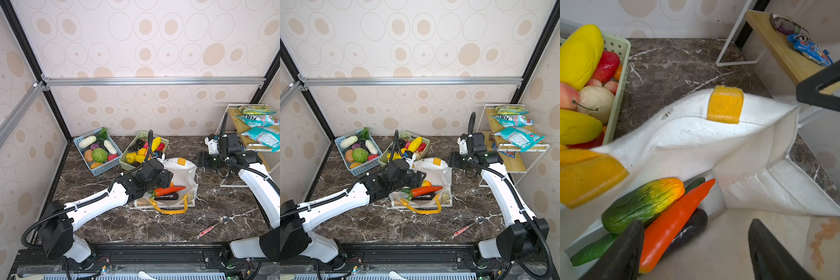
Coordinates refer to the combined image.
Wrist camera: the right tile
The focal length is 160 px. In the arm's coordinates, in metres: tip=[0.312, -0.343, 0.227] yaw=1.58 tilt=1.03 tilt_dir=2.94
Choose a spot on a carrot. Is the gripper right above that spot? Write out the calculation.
Carrot: at (671, 224)
Going straight down, the gripper lands at: (659, 235)
Offset right in the picture ≈ 0.017 m
Offset up in the picture ≈ 0.012 m
Picture right, in the arm's axes = (cos(yaw), sin(yaw)) = (cos(1.58), sin(1.58)) = (-0.009, 1.000)
Picture up, in the arm's axes = (-sin(yaw), cos(yaw)) = (-1.000, -0.009)
Move = offset right × picture right + offset up × picture up = 0.017 × (-0.009, 1.000) + 0.012 × (-1.000, -0.009) = (-0.012, 0.017) m
New position = tip + move = (0.312, -0.343) + (-0.012, 0.017) = (0.300, -0.326) m
Length of the move = √((-0.012)² + 0.017²) = 0.021 m
Lined up (within 0.02 m)? 0.021 ≥ 0.02, so no
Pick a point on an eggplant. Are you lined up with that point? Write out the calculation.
Eggplant: at (697, 220)
Going straight down, the gripper lands at: (659, 235)
Offset right in the picture ≈ 0.067 m
Offset up in the picture ≈ 0.019 m
Picture right, in the arm's axes = (cos(yaw), sin(yaw)) = (cos(1.58), sin(1.58)) = (-0.009, 1.000)
Picture up, in the arm's axes = (-sin(yaw), cos(yaw)) = (-1.000, -0.009)
Move = offset right × picture right + offset up × picture up = 0.067 × (-0.009, 1.000) + 0.019 × (-1.000, -0.009) = (-0.020, 0.067) m
New position = tip + move = (0.312, -0.343) + (-0.020, 0.067) = (0.292, -0.276) m
Length of the move = √((-0.020)² + 0.067²) = 0.070 m
Lined up (within 0.02 m)? 0.070 ≥ 0.02, so no
